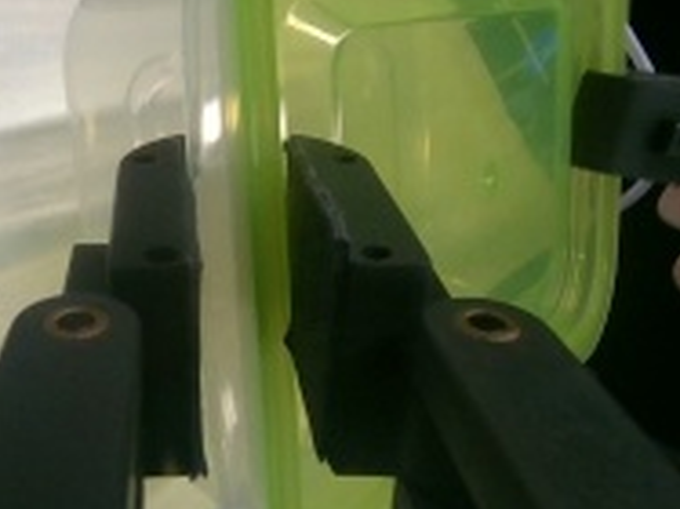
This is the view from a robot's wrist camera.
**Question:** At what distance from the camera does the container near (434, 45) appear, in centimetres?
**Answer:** It's about 19.3 centimetres away.

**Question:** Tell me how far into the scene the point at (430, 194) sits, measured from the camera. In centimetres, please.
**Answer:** It's 20.2 centimetres away.

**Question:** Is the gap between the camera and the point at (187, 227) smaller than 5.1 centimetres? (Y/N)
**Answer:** N.

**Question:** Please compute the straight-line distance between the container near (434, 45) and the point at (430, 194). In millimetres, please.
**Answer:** That's roughly 36 millimetres.

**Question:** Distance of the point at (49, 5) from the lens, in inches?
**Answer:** Approximately 6.9 inches.

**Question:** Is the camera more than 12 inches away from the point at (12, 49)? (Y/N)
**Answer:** N.

